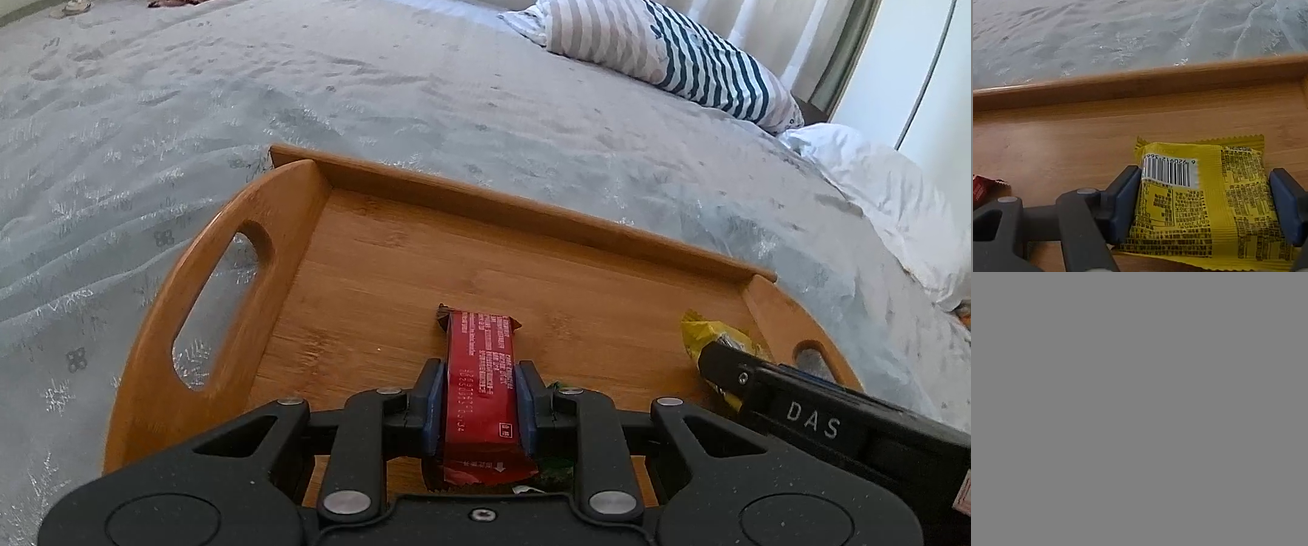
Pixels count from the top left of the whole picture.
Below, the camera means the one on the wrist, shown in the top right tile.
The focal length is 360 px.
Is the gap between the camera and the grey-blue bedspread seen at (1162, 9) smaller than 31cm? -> no
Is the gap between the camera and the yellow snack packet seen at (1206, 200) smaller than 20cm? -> yes
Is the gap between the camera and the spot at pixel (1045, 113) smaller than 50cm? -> yes
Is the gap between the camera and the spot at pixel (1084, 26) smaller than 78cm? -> yes
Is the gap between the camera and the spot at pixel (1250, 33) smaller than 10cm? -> no
